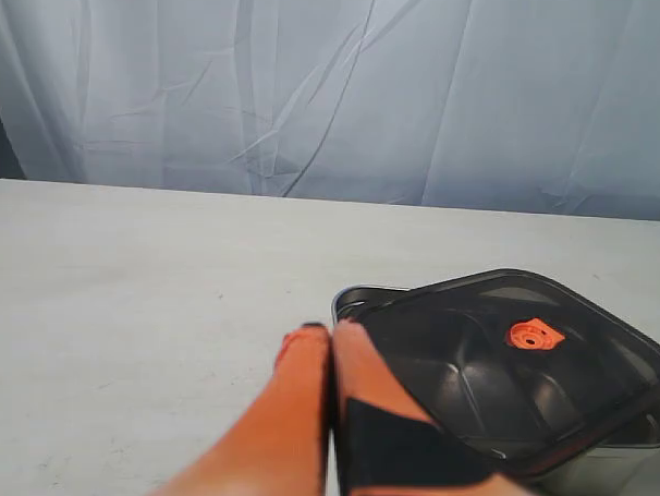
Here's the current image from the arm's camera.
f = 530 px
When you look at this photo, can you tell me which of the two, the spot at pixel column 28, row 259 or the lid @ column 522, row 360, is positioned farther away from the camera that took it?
The spot at pixel column 28, row 259 is the farther one.

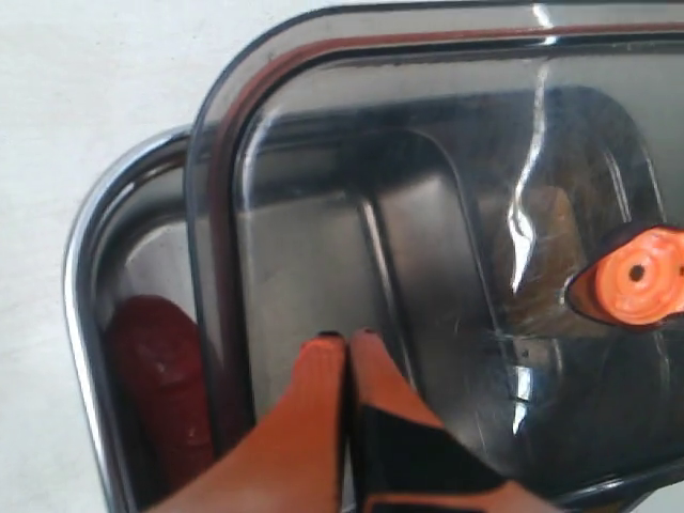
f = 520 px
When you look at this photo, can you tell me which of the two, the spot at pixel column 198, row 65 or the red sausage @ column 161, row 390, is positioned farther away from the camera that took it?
The spot at pixel column 198, row 65 is the farther one.

